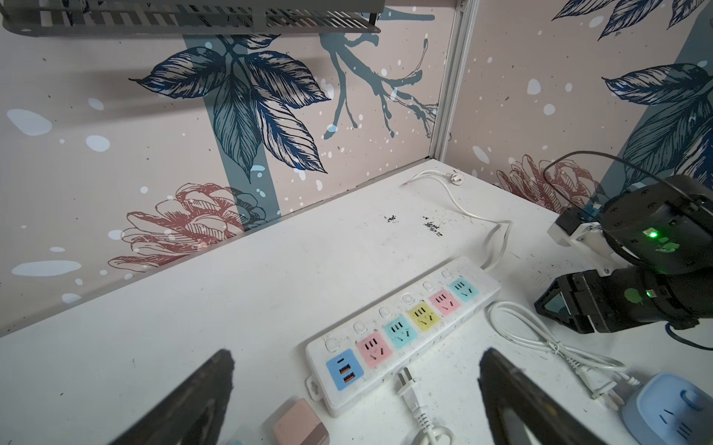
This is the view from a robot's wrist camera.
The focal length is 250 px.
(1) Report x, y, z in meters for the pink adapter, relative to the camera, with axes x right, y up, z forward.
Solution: (-0.055, -0.197, 0.253)
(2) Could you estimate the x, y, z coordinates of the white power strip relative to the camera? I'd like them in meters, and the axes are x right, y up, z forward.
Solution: (0.060, -0.140, 0.329)
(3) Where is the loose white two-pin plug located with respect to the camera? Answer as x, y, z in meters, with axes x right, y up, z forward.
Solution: (0.061, -0.181, 0.285)
